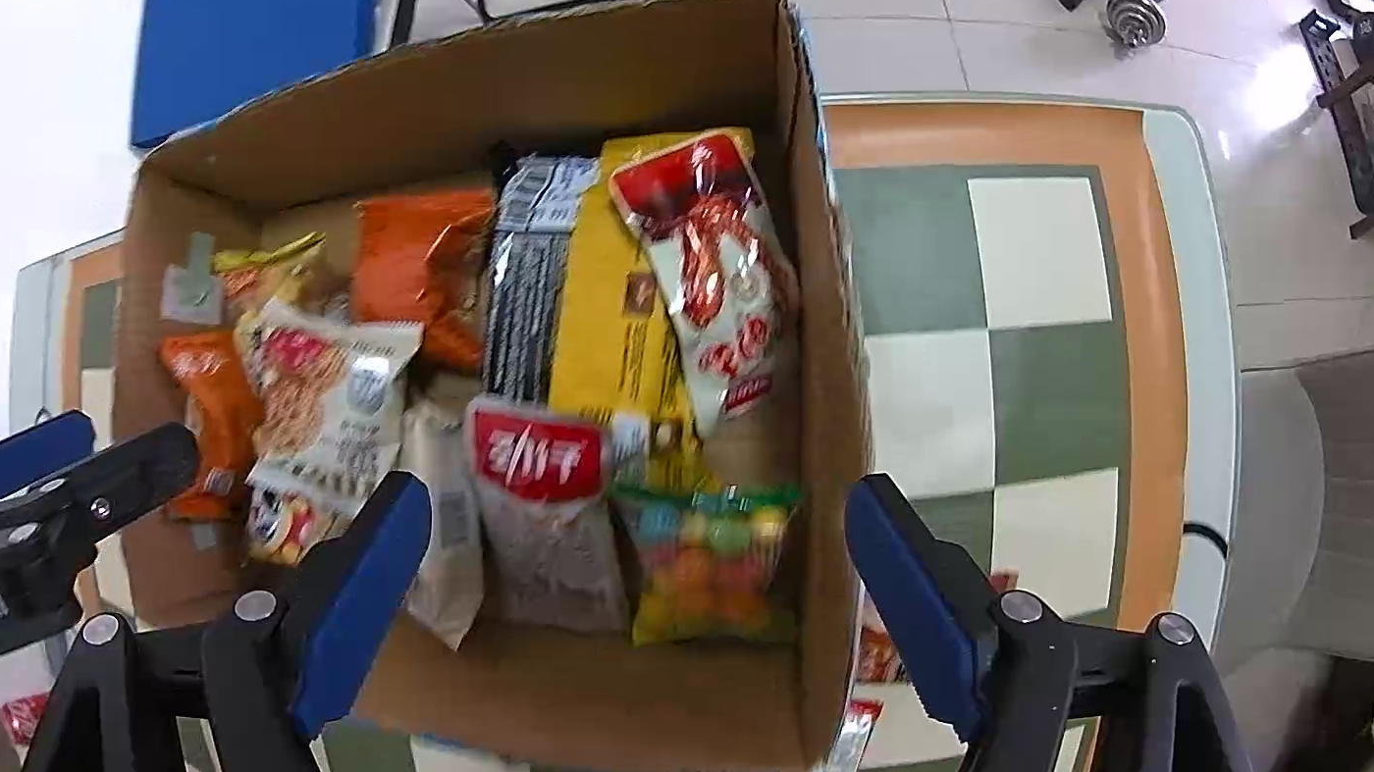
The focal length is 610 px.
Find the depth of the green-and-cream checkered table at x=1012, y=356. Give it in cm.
24.5 cm.
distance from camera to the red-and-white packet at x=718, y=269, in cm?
22.2 cm.
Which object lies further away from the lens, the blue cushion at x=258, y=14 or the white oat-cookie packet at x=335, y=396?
The blue cushion.
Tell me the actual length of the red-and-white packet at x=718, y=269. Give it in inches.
4.2 in.
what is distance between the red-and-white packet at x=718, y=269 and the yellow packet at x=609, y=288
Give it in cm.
4.3 cm.
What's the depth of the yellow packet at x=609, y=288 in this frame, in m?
0.235 m.
